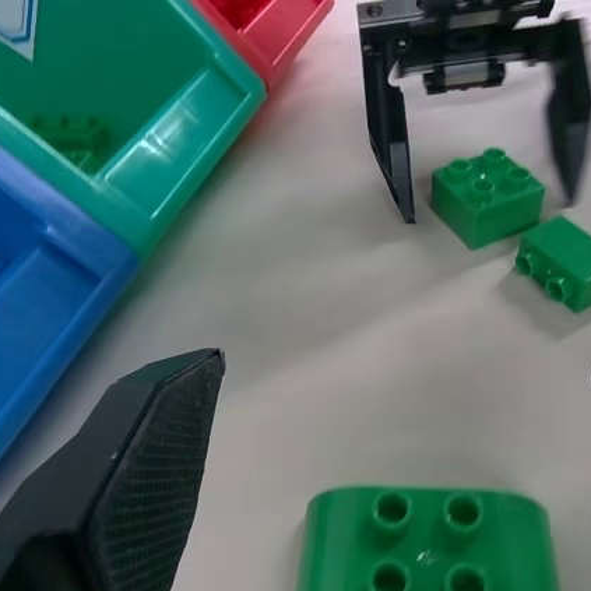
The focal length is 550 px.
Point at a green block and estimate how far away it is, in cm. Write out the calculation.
Position in the image: (442, 569)
Opposite edges: (301, 559), (557, 575)
Span in the image = sqrt((557 - 301)^2 + (575 - 559)^2) = 256 px
Physical span ≈ 5.8 cm
Depth = focal length * physical span / span in the image = 550 * 5.8 / 256 = 12.5 cm
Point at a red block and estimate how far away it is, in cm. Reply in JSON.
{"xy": [267, 31], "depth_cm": 26.3}
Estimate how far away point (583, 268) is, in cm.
18.6
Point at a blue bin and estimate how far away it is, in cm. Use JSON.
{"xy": [25, 273], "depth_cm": 15.4}
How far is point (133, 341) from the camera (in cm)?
19.8
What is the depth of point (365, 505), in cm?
12.9
